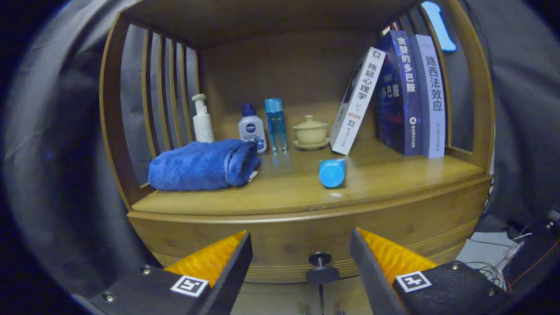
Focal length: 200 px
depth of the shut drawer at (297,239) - 20.4 cm
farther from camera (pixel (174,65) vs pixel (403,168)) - pixel (174,65)
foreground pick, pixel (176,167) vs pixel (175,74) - pixel (176,167)
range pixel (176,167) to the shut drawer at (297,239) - 20.3 cm
